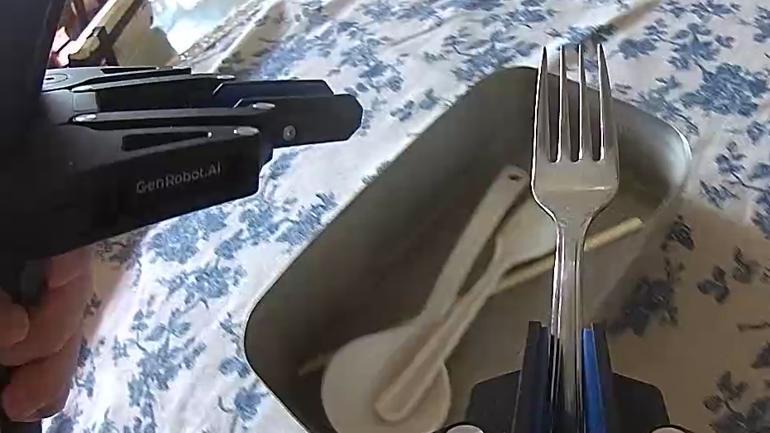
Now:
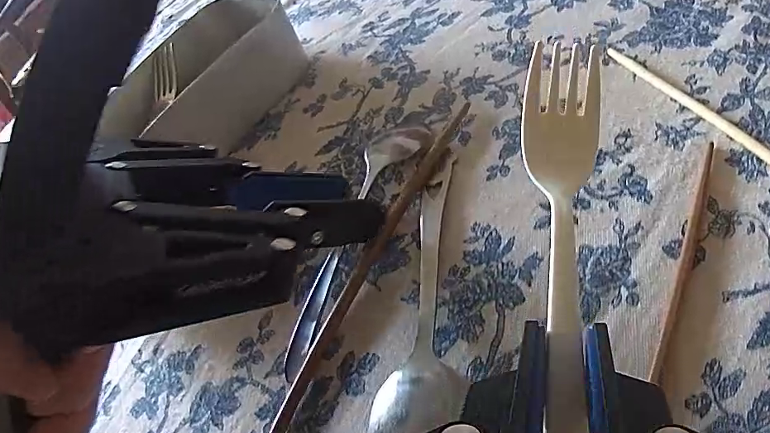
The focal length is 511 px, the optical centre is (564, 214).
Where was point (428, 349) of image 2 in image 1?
out of view
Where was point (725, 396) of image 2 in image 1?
out of view
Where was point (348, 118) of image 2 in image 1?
out of view
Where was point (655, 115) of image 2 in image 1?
out of view
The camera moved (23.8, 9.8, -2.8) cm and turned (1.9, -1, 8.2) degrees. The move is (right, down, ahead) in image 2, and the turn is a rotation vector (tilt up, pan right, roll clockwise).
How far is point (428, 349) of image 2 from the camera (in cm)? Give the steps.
In image 1: out of view, so can't triangulate
Estimated depth: about 17.5 cm
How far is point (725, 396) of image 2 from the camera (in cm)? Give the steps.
In image 1: out of view, so can't triangulate
Estimated depth: about 15.3 cm
